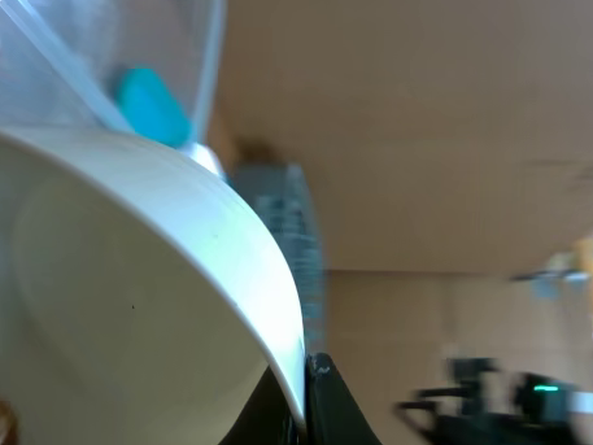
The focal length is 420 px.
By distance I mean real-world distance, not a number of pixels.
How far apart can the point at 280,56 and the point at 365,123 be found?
177 millimetres

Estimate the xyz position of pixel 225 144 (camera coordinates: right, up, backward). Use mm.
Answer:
(-109, 119, -645)

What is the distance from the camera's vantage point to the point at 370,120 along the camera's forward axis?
0.643m

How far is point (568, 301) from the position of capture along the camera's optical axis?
120.0cm

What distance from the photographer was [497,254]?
1.077 m

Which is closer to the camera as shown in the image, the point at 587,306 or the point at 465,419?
the point at 465,419

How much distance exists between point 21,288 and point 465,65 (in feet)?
1.817

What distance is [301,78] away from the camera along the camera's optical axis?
1.905 feet

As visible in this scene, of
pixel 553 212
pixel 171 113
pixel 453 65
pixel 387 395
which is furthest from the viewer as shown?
pixel 387 395

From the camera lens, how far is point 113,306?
0.130 metres

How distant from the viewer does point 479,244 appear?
1.025 meters

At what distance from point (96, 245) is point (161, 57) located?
36.2 centimetres

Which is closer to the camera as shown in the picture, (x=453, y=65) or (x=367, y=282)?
(x=453, y=65)

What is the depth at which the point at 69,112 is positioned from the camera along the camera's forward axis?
0.975 feet

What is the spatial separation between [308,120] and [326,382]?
613mm

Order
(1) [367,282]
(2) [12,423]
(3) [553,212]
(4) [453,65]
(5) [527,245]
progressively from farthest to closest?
(1) [367,282]
(5) [527,245]
(3) [553,212]
(4) [453,65]
(2) [12,423]

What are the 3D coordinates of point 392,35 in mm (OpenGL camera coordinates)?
(116, 226, -505)

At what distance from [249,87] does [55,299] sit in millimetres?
523

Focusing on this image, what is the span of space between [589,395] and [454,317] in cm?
38.7

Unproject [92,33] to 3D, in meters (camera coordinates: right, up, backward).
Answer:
(-0.156, 0.146, -0.323)

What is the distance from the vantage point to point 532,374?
23.52 inches

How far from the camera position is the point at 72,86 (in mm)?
299

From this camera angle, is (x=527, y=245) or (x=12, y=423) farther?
(x=527, y=245)
